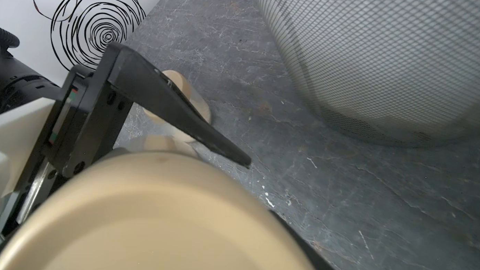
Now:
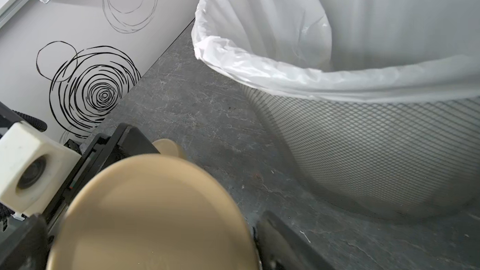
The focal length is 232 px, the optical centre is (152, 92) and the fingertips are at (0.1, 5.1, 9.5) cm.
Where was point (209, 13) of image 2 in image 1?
out of view
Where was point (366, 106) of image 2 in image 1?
out of view
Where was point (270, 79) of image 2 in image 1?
out of view
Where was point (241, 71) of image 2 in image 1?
out of view
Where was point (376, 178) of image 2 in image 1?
[407, 91]
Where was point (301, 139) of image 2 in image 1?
[323, 46]
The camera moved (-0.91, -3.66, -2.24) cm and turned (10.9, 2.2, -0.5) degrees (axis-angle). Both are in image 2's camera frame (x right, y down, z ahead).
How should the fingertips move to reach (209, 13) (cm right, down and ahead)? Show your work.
Same point in image 1: out of view, so can't triangulate
Depth by eye ≈ 24.6 cm
Right of the camera ≈ 6.0 cm
Down from the camera ≈ -7.8 cm
From the fingertips = (right, down, depth) - fingertips = (6.0, -7.8, 24.6) - (0.1, 5.1, 9.5) = (5.9, -12.9, 15.1) cm
Would closing now pinch that exact spot? no
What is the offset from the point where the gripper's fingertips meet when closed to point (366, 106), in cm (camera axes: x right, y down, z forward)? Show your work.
Same point in image 1: out of view, so can't triangulate
Depth by eye ≈ 13.8 cm
Right of the camera = (x - centre x) × depth / focal length = (366 - 152) × 13.8 / 232 = 12.7 cm
Down from the camera = (y - centre y) × depth / focal length = (106 - 92) × 13.8 / 232 = 0.8 cm
From the fingertips = (right, down, depth) - fingertips = (12.7, 0.8, 13.8) - (0.1, 5.1, 9.5) = (12.6, -4.3, 4.3) cm
Would closing now pinch that exact spot? no
